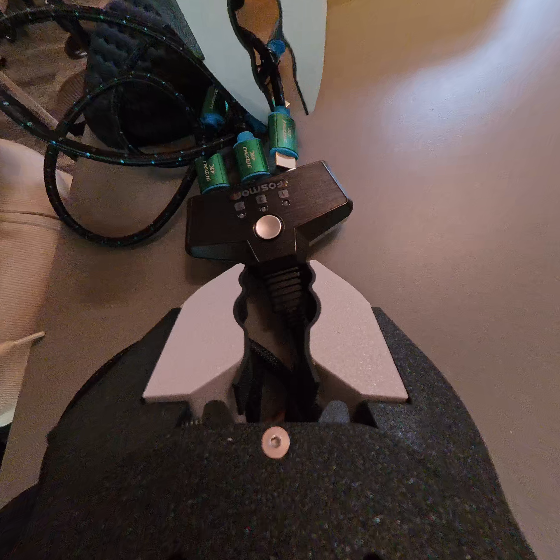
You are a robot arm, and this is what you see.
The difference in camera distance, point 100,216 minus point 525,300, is 60 millimeters.
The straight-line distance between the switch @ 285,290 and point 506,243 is 130 millimeters.
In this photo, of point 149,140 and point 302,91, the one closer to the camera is point 302,91.
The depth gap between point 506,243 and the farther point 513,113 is 21 millimeters.
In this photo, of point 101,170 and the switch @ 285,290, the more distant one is point 101,170.
